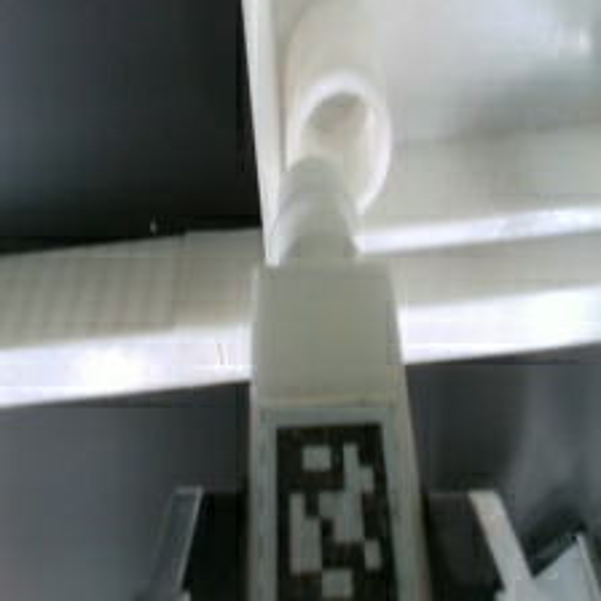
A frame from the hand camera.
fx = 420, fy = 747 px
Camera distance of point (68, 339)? 16.1 cm
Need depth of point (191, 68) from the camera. 15.0 cm
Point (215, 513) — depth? 7.8 cm
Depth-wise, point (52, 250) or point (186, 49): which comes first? point (186, 49)
